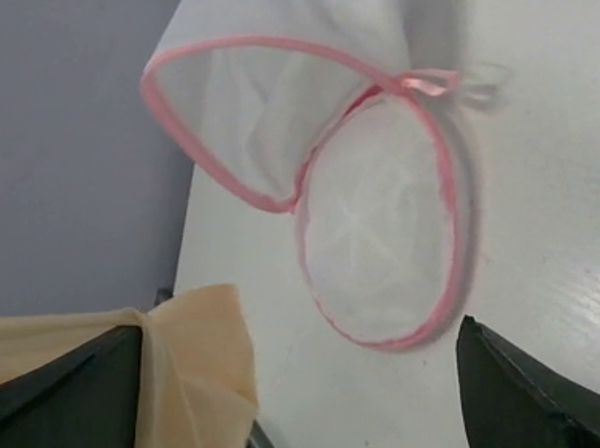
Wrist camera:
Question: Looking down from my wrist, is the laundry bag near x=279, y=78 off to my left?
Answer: yes

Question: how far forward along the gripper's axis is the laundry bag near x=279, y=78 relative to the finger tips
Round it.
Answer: 26 centimeters

